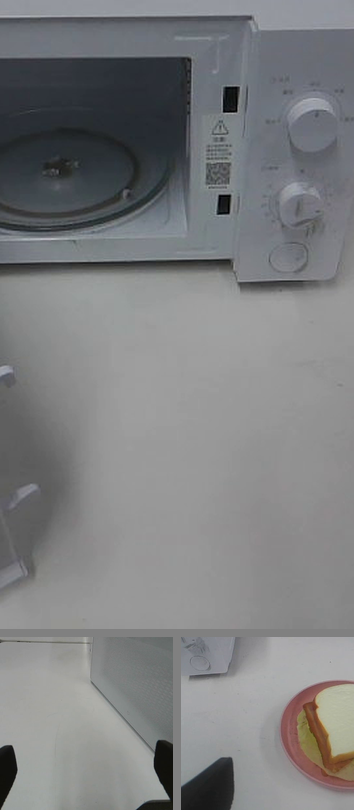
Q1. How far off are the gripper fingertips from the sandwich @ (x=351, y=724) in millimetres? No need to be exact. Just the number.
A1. 266

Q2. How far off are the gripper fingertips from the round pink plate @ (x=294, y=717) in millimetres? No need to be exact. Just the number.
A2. 315

